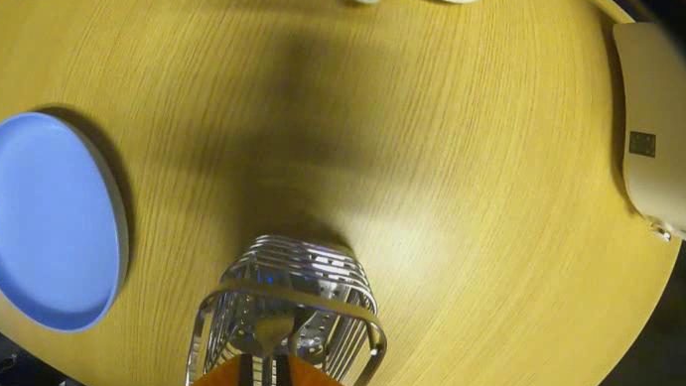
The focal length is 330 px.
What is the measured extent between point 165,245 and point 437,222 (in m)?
0.190

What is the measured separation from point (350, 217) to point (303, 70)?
11.2 cm

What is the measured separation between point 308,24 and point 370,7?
0.154 ft

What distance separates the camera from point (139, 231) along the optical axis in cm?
20.3

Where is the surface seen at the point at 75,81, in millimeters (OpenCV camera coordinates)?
(-202, -116, 183)

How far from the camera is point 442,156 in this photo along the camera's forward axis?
8.06 inches

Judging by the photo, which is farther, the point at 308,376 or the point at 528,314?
the point at 528,314

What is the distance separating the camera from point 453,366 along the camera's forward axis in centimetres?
22.8

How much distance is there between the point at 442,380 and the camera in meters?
0.230

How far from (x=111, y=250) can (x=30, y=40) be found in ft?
0.884

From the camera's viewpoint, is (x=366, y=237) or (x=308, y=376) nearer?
(x=308, y=376)

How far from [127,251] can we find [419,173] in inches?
8.16

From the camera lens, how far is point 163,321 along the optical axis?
213 millimetres

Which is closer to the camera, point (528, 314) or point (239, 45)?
point (239, 45)

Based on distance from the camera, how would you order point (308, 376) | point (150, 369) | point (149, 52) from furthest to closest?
point (150, 369), point (149, 52), point (308, 376)

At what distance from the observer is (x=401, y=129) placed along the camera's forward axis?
7.95 inches

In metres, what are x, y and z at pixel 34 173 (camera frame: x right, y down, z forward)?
(-0.248, -0.031, 0.179)

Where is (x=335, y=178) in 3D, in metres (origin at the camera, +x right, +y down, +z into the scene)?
(-0.005, -0.011, 0.204)

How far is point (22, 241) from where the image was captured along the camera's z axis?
0.187 metres

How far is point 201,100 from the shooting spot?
19.4 cm

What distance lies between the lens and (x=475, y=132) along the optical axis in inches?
8.01

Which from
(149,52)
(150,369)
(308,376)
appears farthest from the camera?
(150,369)

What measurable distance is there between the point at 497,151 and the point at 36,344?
523mm
